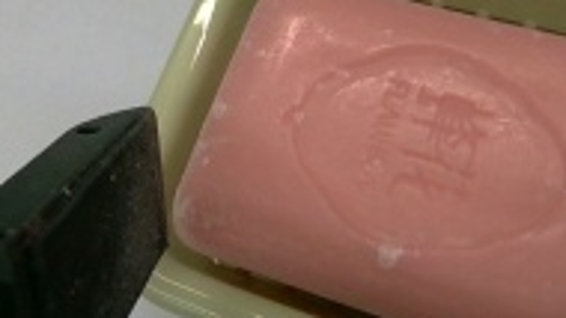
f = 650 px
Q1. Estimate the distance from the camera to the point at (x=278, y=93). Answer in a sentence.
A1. Its depth is about 109 millimeters.

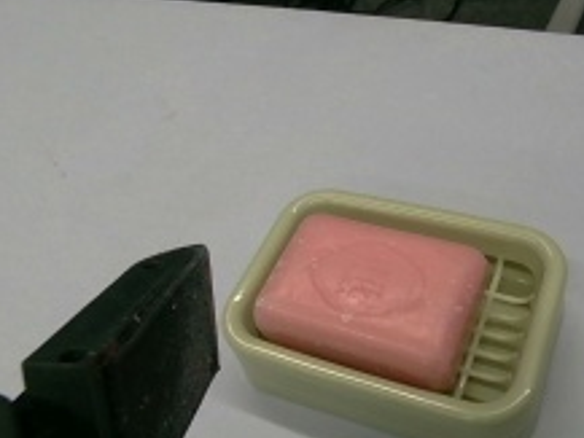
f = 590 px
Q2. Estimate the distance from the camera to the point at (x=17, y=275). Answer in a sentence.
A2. Its depth is about 326 millimeters.

